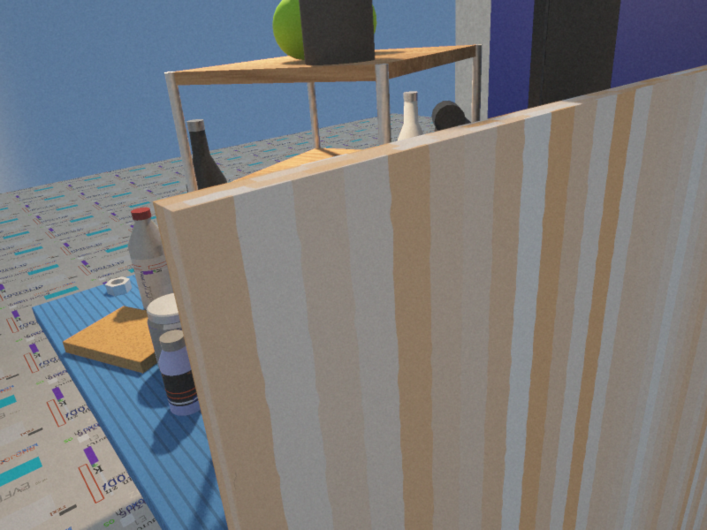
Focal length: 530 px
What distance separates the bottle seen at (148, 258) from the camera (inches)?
~34.7 in

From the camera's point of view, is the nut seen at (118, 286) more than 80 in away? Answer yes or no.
No

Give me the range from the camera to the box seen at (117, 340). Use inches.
~32.4 in

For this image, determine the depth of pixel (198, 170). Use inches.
~38.7 in

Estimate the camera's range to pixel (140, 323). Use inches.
~34.2 in

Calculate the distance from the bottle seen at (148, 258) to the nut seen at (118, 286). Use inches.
~7.1 in

